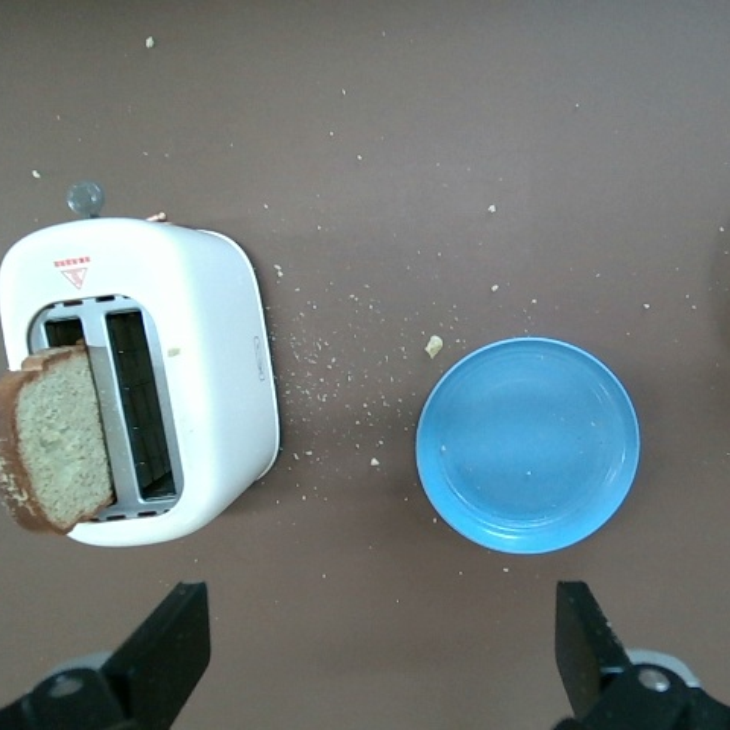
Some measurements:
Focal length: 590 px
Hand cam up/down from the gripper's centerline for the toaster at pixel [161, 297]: Up
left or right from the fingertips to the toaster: Left
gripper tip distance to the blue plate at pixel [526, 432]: 39.3 cm
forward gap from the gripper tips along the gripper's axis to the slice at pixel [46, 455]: 17.6 cm
